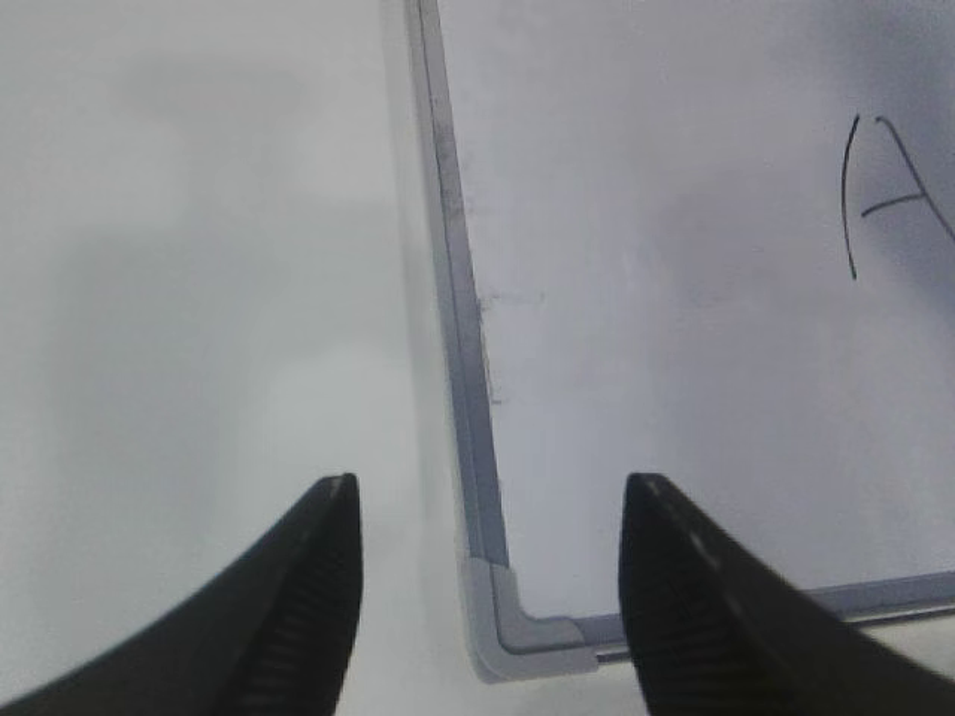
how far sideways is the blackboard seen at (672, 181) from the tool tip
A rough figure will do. Estimate: 10 centimeters to the right.
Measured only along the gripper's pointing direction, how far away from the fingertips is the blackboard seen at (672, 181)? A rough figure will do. That'd be 30 centimeters.
